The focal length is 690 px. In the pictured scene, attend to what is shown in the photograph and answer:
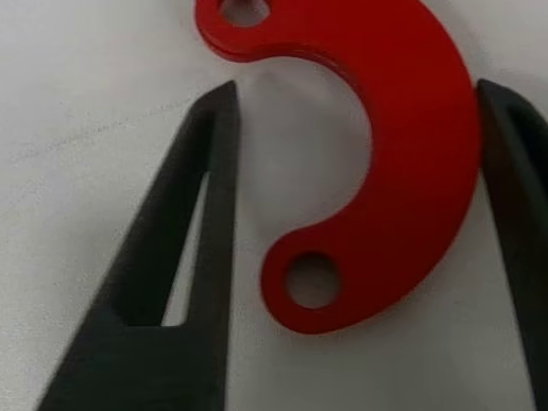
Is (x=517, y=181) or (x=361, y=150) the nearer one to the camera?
(x=517, y=181)

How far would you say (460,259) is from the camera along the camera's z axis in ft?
0.392

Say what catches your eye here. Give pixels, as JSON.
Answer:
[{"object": "red half-ring", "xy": [425, 125]}]

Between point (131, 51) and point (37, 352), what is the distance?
5.6 centimetres

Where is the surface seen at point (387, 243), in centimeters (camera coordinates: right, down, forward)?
(1.9, 0.6, 11.5)

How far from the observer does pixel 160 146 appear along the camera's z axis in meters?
0.125

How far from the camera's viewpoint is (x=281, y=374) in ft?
0.396

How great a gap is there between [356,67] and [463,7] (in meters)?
0.025

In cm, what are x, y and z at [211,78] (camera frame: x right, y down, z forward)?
(-1.1, -2.4, 12.5)

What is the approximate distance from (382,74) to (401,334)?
0.147 ft

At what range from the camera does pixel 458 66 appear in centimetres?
11.6

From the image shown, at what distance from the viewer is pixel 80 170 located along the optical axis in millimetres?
126

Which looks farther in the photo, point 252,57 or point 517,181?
point 252,57

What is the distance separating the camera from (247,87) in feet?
0.408

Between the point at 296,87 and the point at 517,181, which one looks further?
the point at 296,87

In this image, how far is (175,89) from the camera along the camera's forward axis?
4.94 inches

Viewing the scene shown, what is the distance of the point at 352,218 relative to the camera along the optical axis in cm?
11.6

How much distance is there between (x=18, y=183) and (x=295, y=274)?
0.053m
